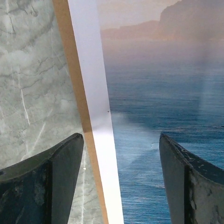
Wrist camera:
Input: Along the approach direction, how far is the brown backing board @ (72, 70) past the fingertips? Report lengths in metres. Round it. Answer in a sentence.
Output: The brown backing board @ (72, 70) lies ahead of the gripper tips, along the gripper axis, by 0.03 m.
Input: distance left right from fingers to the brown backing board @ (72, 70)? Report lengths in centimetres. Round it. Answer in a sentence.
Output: With respect to the gripper tips, the lateral displacement of the brown backing board @ (72, 70) is 3 cm left.
